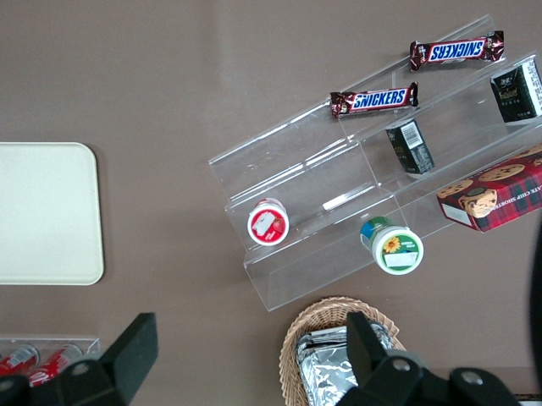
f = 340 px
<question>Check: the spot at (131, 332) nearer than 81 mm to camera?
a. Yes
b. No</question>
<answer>b</answer>
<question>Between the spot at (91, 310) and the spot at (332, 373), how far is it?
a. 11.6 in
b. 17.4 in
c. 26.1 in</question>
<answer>b</answer>
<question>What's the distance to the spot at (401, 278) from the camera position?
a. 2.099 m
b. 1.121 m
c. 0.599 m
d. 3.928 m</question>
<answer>c</answer>
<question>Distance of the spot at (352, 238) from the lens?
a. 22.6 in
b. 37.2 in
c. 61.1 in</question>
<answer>a</answer>
